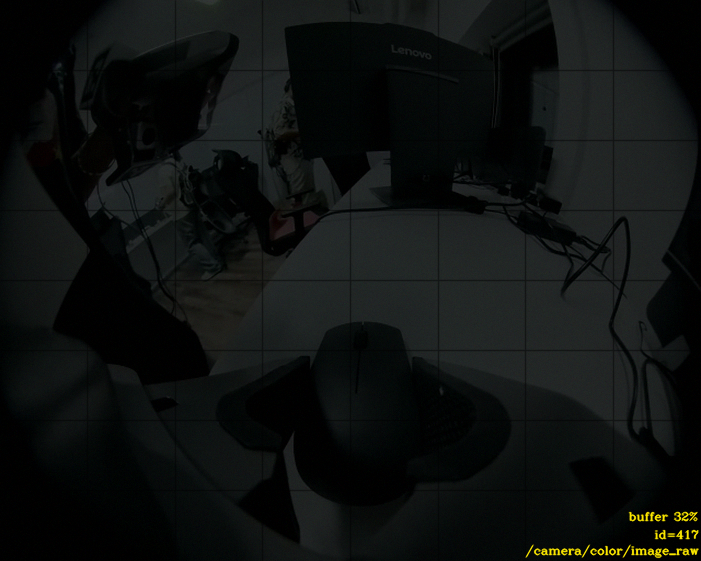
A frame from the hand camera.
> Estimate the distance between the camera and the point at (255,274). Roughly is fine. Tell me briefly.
It's about 1475 mm away.
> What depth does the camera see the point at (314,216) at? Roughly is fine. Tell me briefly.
Somewhere near 1114 mm.
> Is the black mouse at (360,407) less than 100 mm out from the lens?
yes
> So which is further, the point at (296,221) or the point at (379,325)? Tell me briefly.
The point at (296,221) is further away.
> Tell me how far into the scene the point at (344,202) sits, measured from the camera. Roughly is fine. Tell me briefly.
400 mm.
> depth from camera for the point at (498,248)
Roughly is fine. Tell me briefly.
Roughly 196 mm.
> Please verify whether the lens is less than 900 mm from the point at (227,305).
no
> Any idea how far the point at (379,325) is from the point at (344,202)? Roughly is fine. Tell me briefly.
About 374 mm.
